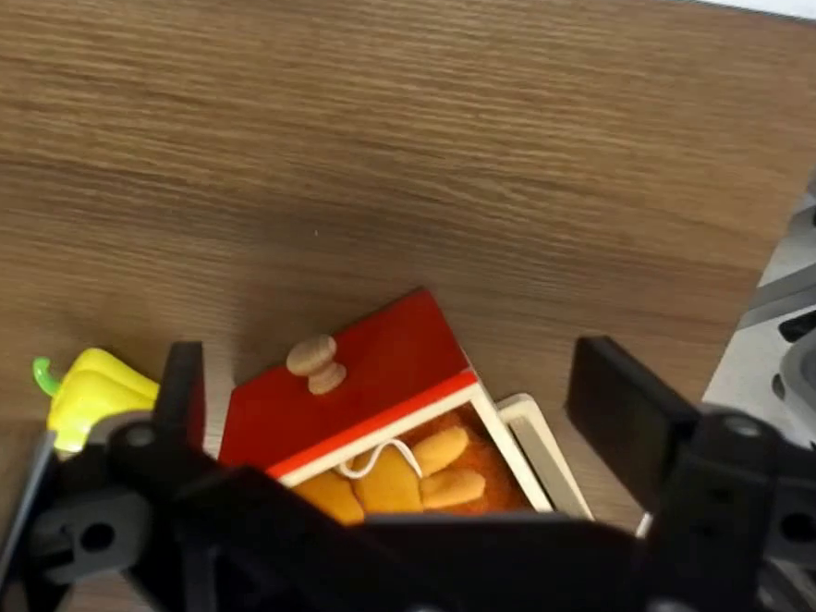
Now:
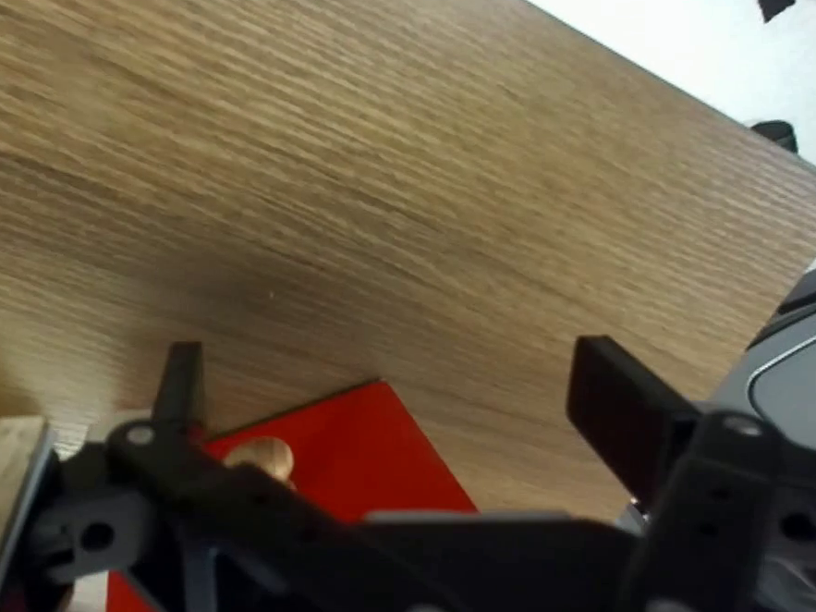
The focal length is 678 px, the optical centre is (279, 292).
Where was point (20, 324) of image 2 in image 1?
[144, 286]
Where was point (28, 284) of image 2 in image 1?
[143, 256]
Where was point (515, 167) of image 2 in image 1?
[492, 91]
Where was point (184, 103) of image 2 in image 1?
[215, 105]
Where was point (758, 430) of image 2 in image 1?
on the gripper
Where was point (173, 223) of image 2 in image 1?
[229, 193]
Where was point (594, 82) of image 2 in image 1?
[543, 4]
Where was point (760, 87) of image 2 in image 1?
out of view
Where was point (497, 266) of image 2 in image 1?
[502, 177]
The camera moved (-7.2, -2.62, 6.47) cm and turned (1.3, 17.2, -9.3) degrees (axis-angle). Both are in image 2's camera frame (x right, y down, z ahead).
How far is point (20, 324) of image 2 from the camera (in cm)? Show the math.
Same point in image 1: (144, 286)
Lens distortion: small
Corrected for the turn = (144, 286) rotated by (-1.3, -17.2, 9.3) degrees = (-86, 260)
Shift in x = -86 - 20 = -106 px
Pixels from centre = -86 - 279 = -365 px
Depth = (focal length · move right - pixels from centre · move ahead) / shift = (678 · (-7.2) - (-365) · 6.47) / (-106) = (-4881.6 - (-2361.55)) / (-106) = -2520.05 / (-106) = 23.8 cm
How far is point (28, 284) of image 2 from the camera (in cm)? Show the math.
Same point in image 1: (143, 256)
Lens distortion: small
Corrected for the turn = (143, 256) rotated by (-1.3, -17.2, 9.3) degrees = (-81, 226)
Shift in x = -81 - 28 = -109 px
Pixels from centre = -81 - 279 = -360 px
Depth = (focal length · move right - pixels from centre · move ahead) / shift = (678 · (-7.2) - (-360) · 6.47) / (-109) = (-4881.6 - (-2329.2)) / (-109) = -2552.4 / (-109) = 23.4 cm
